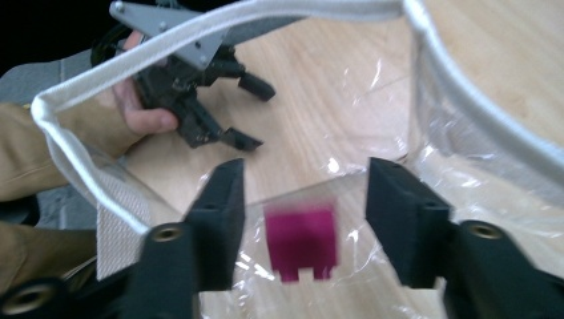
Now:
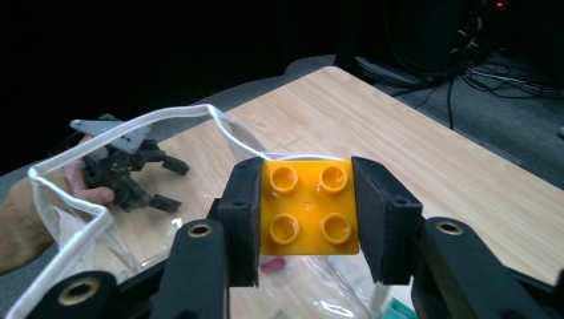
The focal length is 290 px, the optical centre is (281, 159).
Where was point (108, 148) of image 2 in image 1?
[169, 57]
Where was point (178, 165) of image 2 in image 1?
[262, 88]
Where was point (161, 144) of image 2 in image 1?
[239, 51]
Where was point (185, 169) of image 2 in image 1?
[270, 94]
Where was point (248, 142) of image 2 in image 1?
[439, 94]
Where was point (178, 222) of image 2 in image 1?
[258, 168]
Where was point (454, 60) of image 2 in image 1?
out of view
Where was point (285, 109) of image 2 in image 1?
hidden
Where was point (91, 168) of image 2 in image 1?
[144, 81]
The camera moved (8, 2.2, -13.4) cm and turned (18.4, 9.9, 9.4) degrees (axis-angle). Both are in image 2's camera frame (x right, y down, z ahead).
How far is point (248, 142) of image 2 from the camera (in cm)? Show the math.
Match in image 1: (439, 94)
Lens distortion: small
Corrected for the turn = (439, 94) rotated by (-18.4, -9.9, -9.4) degrees = (371, 171)
Disparity in x = 371 - 248 = 123 px
Pixels from centre = 371 - 281 = 90 px
Depth = (focal length * move right - pixels from centre * move ahead) / disparity = (290 * 8 - 90 * (-13.4)) / 123 = (2320 - (-1206)) / 123 = 3526 / 123 = 28.7 cm
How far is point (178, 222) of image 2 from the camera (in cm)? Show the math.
Match in image 1: (258, 168)
Lens distortion: small
Corrected for the turn = (258, 168) rotated by (-18.4, -9.9, -9.4) degrees = (213, 276)
Disparity in y = 276 - 222 = 54 px
Pixels from centre = 276 - 159 = 117 px
Depth = (focal length * move down - pixels from centre * move ahead) / disparity = (290 * 2.2 - 117 * (-13.4)) / 54 = (638 - (-1567.8)) / 54 = 2205.8 / 54 = 40.8 cm
